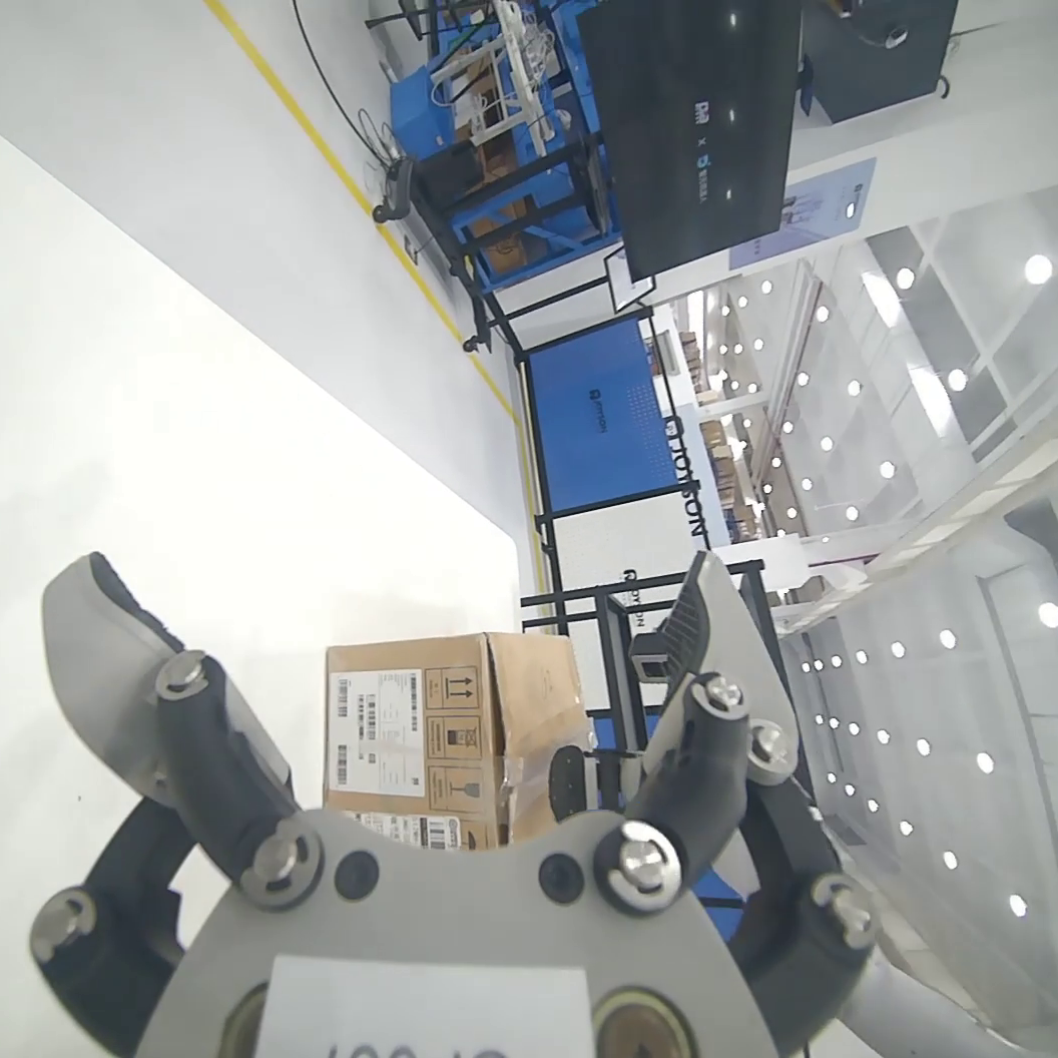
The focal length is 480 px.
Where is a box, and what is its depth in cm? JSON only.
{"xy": [443, 736], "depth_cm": 37.7}
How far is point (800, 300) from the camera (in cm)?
443.3
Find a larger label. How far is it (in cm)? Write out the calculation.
Pixel: (376, 710)
Endpoints: (376, 671), (376, 794)
Size in pixels = 794 - 671 = 123 px
True size ≈ 9.8 cm
Depth = focal length * true size / size in pixels = 480 * 9.8 / 123 = 38.2 cm
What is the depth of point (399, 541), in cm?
60.4
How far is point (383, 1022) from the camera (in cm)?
4.4
